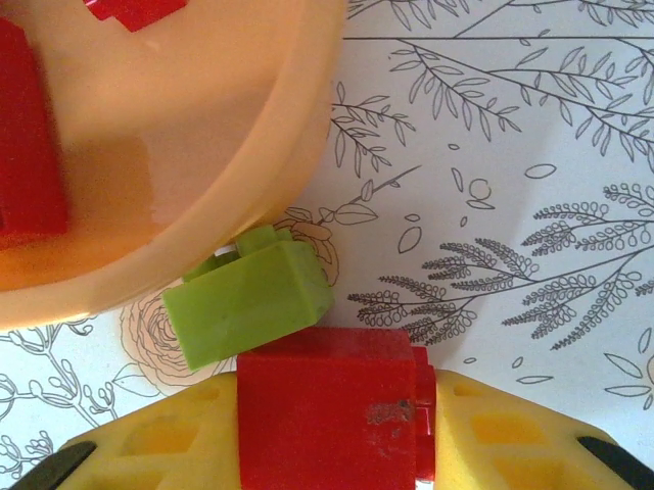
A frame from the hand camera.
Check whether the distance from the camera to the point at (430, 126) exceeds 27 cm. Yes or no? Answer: No
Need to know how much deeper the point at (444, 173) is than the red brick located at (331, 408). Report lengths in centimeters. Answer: Roughly 2.8 cm farther from the camera.
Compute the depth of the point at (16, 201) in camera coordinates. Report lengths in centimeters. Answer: That's 10.3 cm.
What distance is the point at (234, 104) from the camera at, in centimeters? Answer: Around 11.6 cm.
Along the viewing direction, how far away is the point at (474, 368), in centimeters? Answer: Estimated at 11.0 cm.
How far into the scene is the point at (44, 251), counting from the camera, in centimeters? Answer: Looks like 12.3 cm.
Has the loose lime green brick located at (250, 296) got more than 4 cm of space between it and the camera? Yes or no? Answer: Yes
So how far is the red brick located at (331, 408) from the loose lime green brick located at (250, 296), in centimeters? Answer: Somewhere around 2.9 cm.
